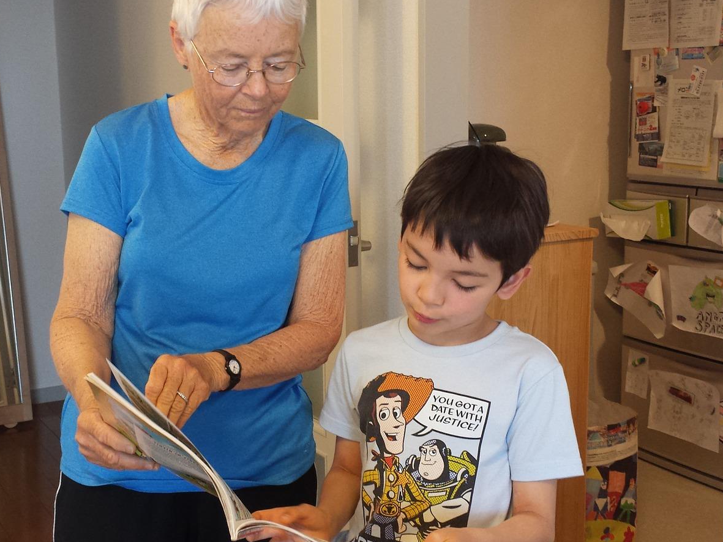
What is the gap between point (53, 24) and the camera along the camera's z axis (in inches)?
183

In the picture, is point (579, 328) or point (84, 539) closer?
point (84, 539)

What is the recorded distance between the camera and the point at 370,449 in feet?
4.21

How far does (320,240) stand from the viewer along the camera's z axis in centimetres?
136

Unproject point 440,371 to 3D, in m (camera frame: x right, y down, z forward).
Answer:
(0.09, 0.12, 1.25)

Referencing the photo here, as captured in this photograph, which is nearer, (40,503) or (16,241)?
(40,503)

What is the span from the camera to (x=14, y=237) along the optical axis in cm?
449

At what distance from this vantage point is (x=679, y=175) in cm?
366

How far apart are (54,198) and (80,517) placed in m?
3.59

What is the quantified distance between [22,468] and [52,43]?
1.96 meters

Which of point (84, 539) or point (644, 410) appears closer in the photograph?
point (84, 539)

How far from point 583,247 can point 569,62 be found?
60.4 inches

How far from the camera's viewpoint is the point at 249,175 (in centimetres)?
131

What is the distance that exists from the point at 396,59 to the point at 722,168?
1.61 meters

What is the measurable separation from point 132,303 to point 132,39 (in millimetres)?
2716

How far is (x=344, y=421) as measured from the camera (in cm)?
133

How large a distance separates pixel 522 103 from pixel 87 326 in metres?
2.66

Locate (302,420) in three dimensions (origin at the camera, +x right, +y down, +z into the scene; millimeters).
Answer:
(-80, 203, 1415)

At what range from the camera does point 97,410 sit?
1.12 meters

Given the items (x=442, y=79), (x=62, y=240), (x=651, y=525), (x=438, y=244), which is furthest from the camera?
(x=62, y=240)

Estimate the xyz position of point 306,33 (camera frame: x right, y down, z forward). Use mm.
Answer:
(-126, -540, 2373)

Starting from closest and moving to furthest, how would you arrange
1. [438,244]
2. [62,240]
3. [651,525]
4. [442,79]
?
1. [438,244]
2. [442,79]
3. [651,525]
4. [62,240]

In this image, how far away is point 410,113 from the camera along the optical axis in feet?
7.55
